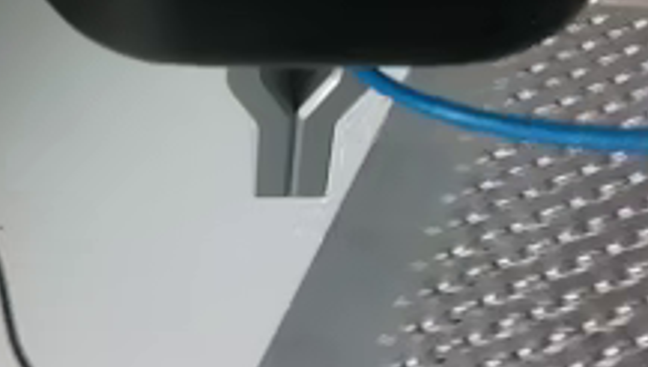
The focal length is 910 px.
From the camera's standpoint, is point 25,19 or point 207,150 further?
point 25,19

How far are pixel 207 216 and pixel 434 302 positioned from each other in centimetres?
101.4

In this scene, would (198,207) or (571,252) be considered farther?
(198,207)

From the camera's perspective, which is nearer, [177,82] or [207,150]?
[207,150]

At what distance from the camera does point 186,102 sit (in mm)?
1578

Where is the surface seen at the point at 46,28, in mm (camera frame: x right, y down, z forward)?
(-572, -321, 1815)

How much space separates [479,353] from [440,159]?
0.108 m

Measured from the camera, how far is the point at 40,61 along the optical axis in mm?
1745

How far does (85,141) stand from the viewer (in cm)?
156.4

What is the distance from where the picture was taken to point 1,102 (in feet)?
5.538

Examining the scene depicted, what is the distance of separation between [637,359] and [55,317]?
1.097 meters

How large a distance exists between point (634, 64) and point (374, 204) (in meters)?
0.147

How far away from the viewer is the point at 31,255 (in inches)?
55.93

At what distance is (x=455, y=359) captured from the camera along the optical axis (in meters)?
0.385

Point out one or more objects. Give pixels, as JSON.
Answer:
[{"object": "cable", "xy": [592, 132]}]

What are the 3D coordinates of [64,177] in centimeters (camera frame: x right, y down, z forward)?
(-44.3, -0.9, 151.5)

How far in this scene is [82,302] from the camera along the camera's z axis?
4.380 ft

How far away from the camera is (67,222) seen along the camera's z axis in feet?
4.751
